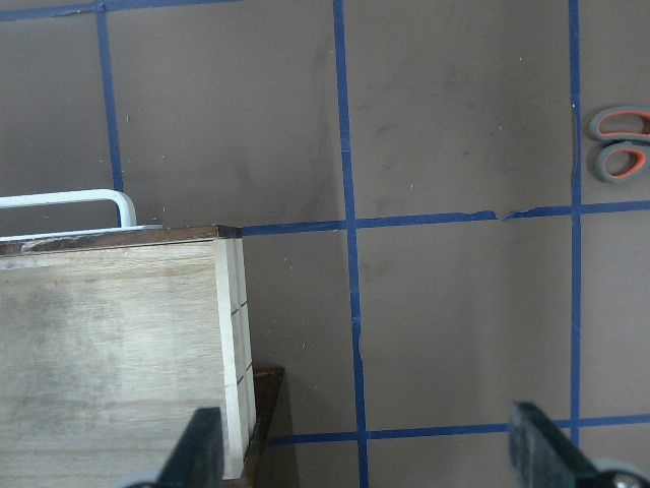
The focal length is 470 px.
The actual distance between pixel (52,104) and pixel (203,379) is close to 33.1 centimeters.
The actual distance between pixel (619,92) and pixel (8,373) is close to 63.4 centimeters.
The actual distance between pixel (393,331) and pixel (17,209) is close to 42.6 centimeters.
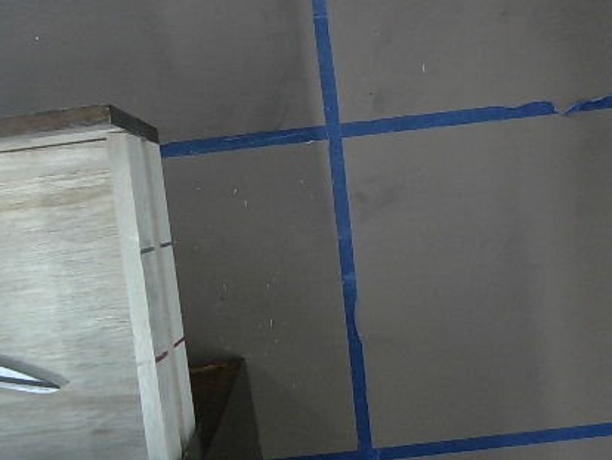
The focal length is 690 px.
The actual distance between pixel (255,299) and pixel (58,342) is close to 15.4 centimeters.
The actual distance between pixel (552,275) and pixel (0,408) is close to 36.3 centimeters.
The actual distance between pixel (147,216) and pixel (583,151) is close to 30.5 centimeters.
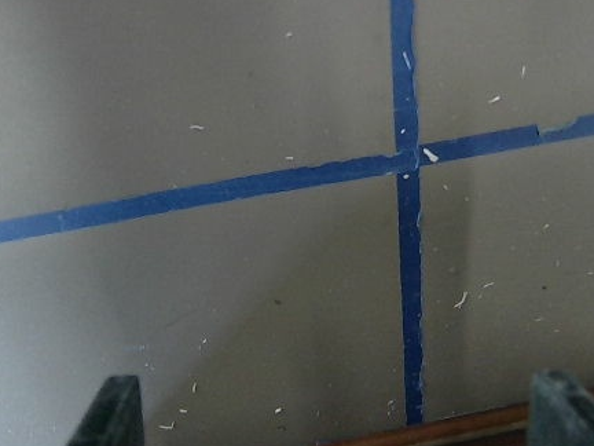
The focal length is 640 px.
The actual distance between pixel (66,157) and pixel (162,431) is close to 15.5 centimeters.
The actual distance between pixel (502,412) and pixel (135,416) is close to 25.7 centimeters.
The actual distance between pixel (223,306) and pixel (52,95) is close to 11.6 centimeters.
